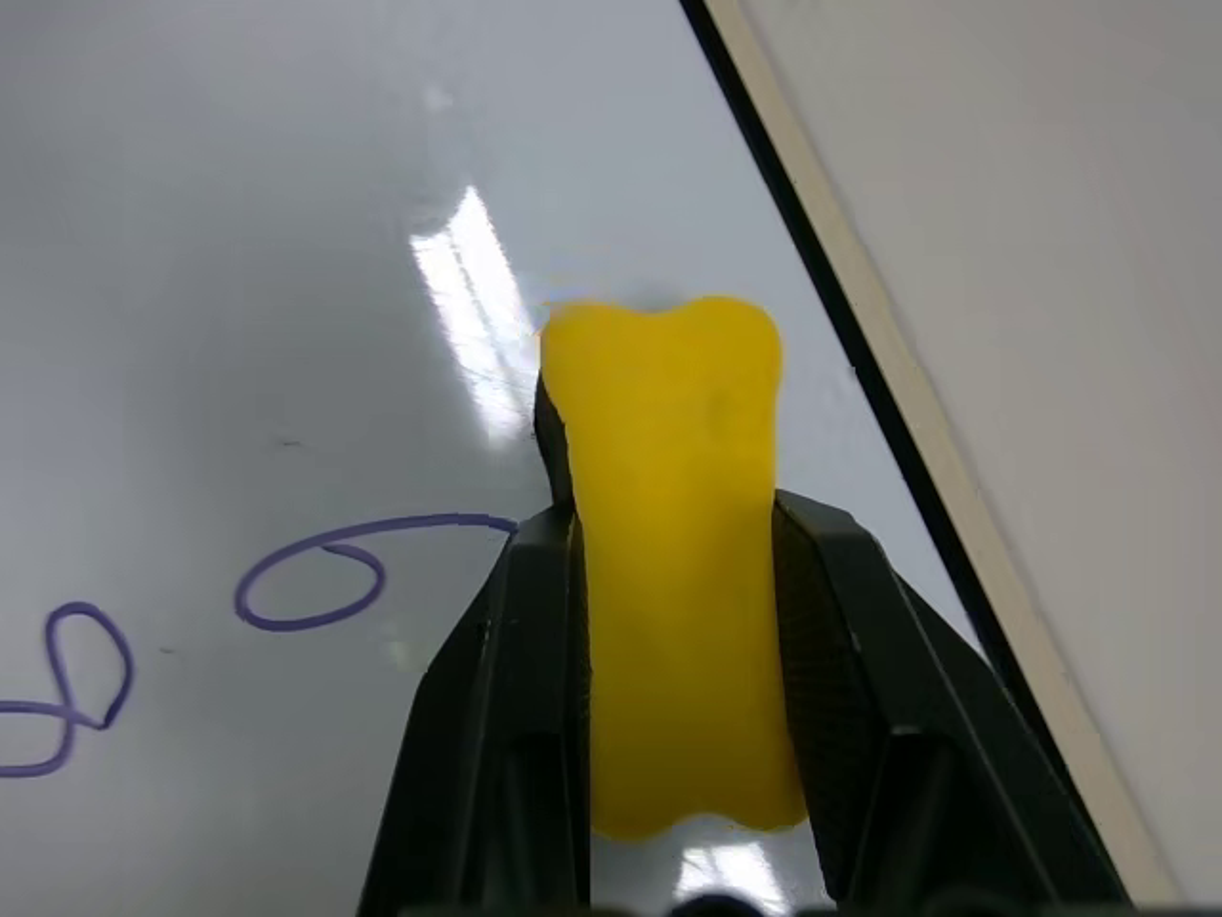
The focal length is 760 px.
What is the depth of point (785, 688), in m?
0.09
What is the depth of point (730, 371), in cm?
10.0
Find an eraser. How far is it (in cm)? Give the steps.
Pixel: (673, 556)
Edge pixels: (658, 311), (686, 816)
Size in pixels = √((686 − 658)² + (816 − 311)²) = 506 px
Real size ≈ 6.2 cm
Distance from the camera = focal length × real size ÷ size in pixels = 760 × 6.2 ÷ 506 = 9.3 cm
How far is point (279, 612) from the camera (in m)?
0.12
